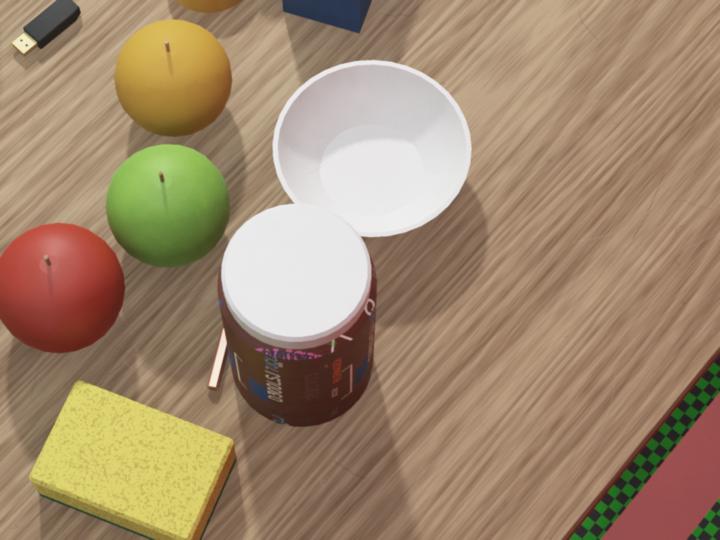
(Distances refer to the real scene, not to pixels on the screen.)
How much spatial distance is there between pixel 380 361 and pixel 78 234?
197mm

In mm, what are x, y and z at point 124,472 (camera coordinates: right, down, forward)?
(-134, 115, 910)

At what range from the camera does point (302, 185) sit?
1003 millimetres

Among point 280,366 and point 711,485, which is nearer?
point 711,485

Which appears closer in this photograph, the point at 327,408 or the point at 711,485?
the point at 711,485

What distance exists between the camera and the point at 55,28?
1.05m

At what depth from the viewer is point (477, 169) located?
1.03 metres

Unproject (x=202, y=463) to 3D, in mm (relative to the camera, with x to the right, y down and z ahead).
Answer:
(-90, 110, 913)

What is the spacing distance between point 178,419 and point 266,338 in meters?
0.12

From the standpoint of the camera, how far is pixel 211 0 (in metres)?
1.06

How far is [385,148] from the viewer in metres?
1.03

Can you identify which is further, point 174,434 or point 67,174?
point 67,174

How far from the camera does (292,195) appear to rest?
0.98m

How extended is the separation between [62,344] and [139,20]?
9.88 inches

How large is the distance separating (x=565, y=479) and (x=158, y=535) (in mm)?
240

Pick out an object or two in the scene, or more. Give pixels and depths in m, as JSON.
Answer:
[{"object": "jar", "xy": [299, 313], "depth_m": 0.833}, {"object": "sponge", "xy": [133, 465], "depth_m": 0.912}]

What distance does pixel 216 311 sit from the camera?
0.99m

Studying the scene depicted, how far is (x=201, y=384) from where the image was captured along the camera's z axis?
3.174ft
